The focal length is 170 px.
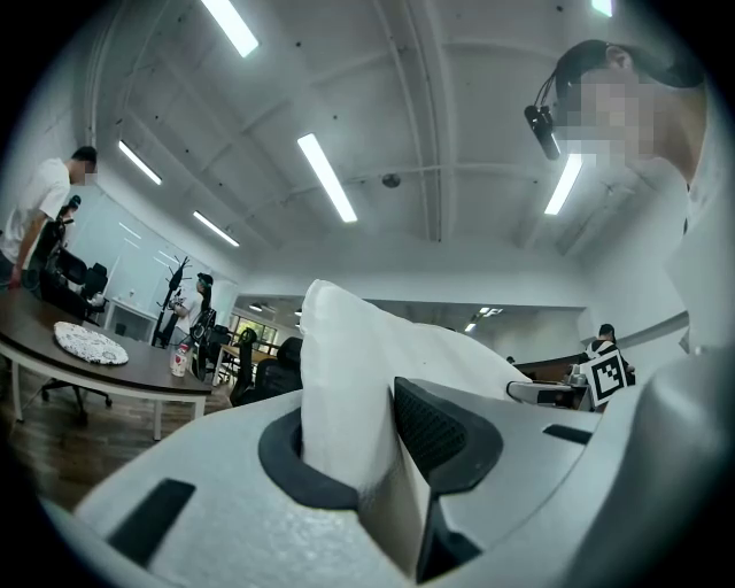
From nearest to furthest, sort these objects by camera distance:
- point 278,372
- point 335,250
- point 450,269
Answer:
point 278,372, point 450,269, point 335,250

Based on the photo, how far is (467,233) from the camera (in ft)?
9.498

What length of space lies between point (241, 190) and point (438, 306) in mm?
4471

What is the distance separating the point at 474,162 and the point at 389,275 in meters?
2.165

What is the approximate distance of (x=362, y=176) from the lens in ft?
7.781

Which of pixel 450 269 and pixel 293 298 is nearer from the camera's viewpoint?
pixel 450 269

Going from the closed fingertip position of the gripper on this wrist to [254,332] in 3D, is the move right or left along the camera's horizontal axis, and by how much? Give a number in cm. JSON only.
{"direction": "left", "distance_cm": 128.6}

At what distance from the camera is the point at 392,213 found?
297.0 centimetres

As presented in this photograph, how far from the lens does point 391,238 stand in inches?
132.62

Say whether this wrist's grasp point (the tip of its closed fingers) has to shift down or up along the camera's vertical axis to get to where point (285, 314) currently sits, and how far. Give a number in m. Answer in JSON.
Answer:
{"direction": "down", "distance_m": 0.662}

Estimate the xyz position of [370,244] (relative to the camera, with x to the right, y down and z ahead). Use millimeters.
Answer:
(-43, -1030, 3458)

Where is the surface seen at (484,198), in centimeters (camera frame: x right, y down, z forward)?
(167.8, -145.6, 216.3)

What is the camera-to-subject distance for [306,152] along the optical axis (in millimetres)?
1374

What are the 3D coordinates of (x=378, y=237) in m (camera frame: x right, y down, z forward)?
(0.122, -1.184, 3.477)

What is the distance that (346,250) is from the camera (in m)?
3.584

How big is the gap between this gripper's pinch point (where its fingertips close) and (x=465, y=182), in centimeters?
284.7

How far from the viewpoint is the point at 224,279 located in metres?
4.052

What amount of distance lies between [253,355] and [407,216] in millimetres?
3471

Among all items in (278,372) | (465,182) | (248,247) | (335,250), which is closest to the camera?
(278,372)

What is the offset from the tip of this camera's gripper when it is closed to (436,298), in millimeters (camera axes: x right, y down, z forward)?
(1003, 1, 2527)

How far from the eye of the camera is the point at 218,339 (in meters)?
2.869

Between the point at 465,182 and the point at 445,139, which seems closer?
the point at 445,139

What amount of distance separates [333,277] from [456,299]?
2284mm

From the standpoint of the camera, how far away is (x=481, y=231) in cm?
274.7

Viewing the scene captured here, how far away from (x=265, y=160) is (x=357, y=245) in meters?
2.344

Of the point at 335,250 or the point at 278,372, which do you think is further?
the point at 335,250

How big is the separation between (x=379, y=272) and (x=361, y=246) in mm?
798
